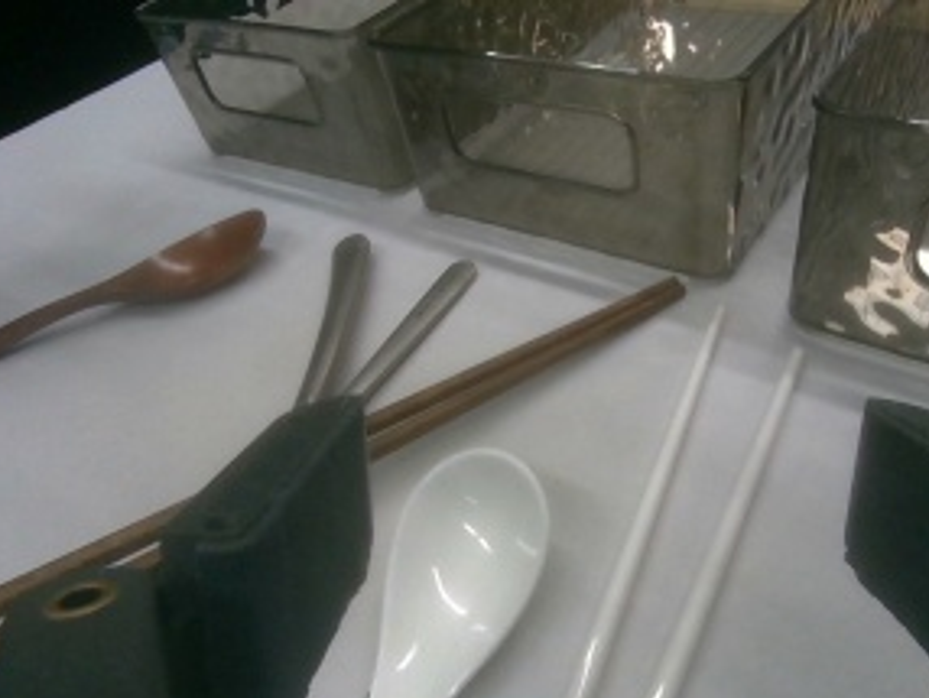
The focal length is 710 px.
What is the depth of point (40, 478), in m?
0.243
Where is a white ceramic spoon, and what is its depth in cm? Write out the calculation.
Position in the image: (449, 563)
Opposite edges: (380, 603), (506, 636)
Size in the image = sqrt((506 - 380)^2 + (636 - 603)^2) = 130 px
Real size: about 3.4 cm
Distance from the camera = focal length * real size / size in the image = 710 * 3.4 / 130 = 18.6 cm
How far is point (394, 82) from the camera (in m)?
0.280
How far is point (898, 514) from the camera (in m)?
0.089
